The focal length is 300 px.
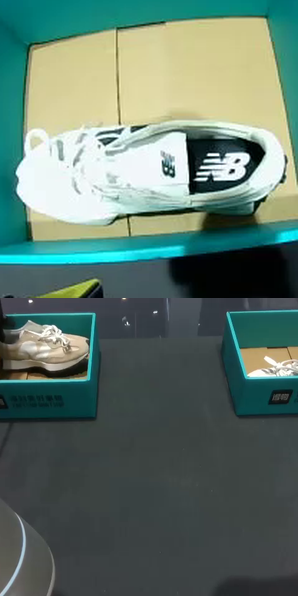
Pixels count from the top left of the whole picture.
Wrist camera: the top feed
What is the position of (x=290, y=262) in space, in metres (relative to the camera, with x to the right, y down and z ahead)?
(0.168, 0.138, 0.321)

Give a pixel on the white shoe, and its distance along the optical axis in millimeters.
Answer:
[156, 169], 260 millimeters

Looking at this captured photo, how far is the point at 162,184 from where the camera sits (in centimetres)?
25.6

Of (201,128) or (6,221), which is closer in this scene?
(201,128)

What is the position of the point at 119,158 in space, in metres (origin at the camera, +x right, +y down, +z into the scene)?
(-0.027, 0.008, 0.275)

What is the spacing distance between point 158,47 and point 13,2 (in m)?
0.205

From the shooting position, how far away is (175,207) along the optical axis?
27.3cm

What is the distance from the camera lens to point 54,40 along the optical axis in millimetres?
425

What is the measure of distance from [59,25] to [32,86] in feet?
0.311

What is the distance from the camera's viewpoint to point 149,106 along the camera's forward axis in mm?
382

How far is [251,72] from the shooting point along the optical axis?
371 millimetres

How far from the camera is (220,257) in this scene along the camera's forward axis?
1.104 ft

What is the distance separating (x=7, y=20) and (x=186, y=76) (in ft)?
0.848

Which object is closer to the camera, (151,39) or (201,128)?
(201,128)

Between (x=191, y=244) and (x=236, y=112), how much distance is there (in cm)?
20.3

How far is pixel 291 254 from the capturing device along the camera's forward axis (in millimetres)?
323

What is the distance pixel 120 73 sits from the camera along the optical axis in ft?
1.301

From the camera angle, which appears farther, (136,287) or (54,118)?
(54,118)
